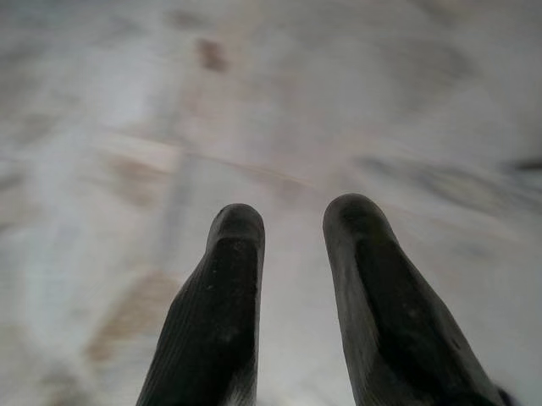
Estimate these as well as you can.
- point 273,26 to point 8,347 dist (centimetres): 109
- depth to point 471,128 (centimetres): 78
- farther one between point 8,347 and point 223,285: point 8,347
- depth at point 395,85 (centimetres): 81
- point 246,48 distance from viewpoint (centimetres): 97
